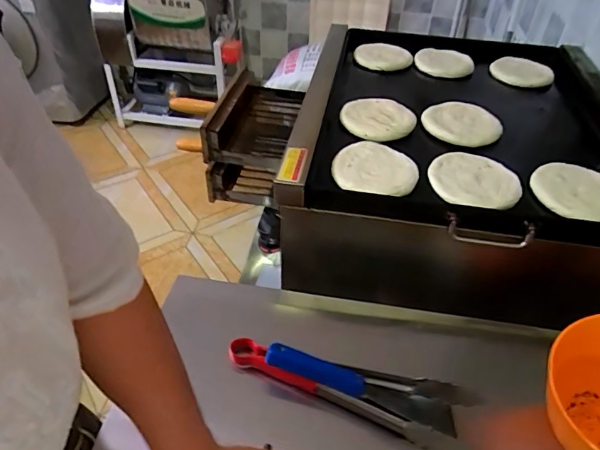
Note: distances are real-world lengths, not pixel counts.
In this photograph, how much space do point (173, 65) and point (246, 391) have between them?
1.815 m

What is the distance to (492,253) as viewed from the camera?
2.002 feet

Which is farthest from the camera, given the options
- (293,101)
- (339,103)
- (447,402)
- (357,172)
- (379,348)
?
(293,101)

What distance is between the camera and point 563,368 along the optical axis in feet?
1.692

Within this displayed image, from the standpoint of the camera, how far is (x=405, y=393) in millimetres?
534

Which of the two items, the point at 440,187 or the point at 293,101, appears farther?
the point at 293,101

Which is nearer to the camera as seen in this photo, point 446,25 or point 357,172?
point 357,172

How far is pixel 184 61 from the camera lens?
2.044 m

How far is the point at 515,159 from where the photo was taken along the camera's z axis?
725mm

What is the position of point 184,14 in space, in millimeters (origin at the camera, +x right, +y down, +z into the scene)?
(-485, -881, 1854)

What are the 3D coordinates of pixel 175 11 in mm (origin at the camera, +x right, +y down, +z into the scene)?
(-524, -894, 1855)

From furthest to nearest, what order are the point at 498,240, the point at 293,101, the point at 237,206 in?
the point at 237,206
the point at 293,101
the point at 498,240

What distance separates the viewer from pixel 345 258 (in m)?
0.696

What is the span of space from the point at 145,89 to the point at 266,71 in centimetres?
61.5

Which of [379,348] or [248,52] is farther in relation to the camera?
[248,52]

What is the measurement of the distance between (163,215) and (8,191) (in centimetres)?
168.9

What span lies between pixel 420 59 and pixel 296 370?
761 millimetres

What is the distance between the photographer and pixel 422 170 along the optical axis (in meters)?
0.689

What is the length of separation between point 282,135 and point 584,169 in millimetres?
564

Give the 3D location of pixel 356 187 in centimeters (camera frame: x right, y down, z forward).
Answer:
(7.7, -5.1, 60.2)

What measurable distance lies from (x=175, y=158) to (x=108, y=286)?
1.755 meters

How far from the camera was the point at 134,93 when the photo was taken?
2.228m

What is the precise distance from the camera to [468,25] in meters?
2.351
